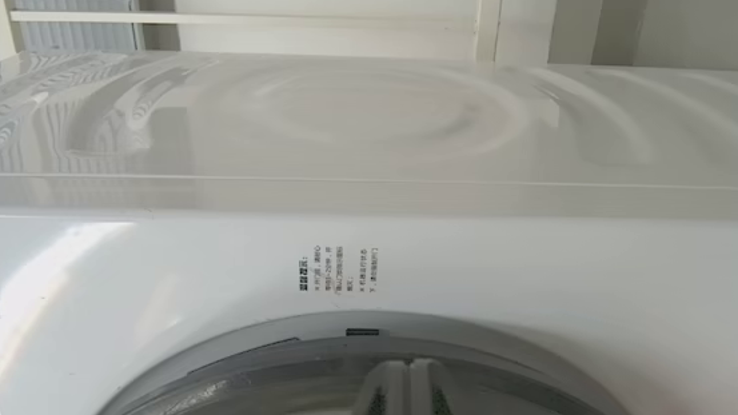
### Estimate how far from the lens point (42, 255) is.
358 millimetres

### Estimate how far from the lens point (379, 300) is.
365 millimetres

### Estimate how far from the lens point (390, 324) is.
358 millimetres

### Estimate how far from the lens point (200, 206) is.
351 millimetres

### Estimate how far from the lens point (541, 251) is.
350 millimetres

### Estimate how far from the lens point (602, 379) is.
388 millimetres

